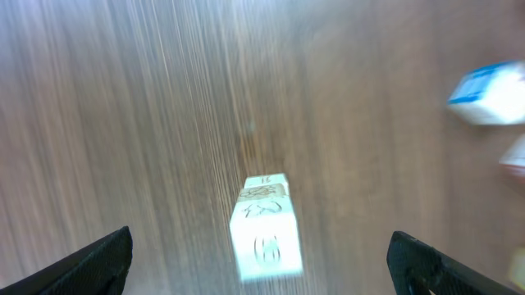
Question: vertical gripper-frame offset to the cube located at column 487, row 98? (in millimetres)
Answer: 26 millimeters up.

Question: Operator question: is the cube located at column 487, row 98 to the gripper's left in this view? Answer yes or no.
Answer: No.

Question: In the direction the gripper is pointing, how far off is the cube located at column 487, row 98? (in millimetres)
Answer: Close to 107 millimeters.

